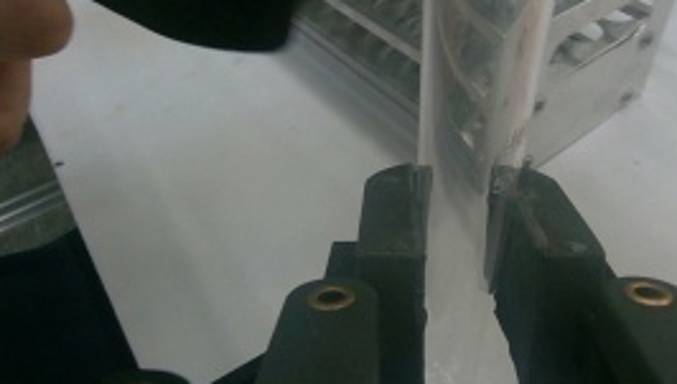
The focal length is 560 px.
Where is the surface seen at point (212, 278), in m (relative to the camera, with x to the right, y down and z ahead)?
(-0.047, 0.034, 0.221)

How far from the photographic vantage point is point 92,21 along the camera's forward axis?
36.9 centimetres

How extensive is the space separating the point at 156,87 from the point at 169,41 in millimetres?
44

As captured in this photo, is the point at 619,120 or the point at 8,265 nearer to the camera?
the point at 619,120

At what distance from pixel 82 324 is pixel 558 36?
243 millimetres

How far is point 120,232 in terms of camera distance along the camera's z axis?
245 millimetres

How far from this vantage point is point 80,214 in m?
0.257

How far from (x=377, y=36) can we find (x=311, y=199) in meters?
0.080

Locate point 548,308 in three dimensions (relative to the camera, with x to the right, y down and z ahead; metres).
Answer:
(0.030, 0.016, 0.074)

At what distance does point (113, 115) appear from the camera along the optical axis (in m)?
0.301

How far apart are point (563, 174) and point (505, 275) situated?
0.535 ft

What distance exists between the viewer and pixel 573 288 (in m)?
0.073

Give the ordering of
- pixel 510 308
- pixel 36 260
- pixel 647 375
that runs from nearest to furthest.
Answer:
pixel 647 375 → pixel 510 308 → pixel 36 260

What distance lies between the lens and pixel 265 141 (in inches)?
10.70

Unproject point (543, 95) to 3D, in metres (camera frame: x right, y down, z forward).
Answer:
(0.079, -0.037, 0.205)

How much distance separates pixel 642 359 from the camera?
0.186 ft

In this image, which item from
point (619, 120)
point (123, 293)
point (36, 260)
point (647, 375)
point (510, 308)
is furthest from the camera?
point (36, 260)

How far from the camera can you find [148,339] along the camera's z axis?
208 millimetres

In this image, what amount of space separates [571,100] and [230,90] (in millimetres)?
174

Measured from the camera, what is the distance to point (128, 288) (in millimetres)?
225

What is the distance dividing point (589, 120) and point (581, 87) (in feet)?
0.088

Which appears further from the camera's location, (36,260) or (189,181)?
(36,260)

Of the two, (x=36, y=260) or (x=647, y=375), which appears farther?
(x=36, y=260)
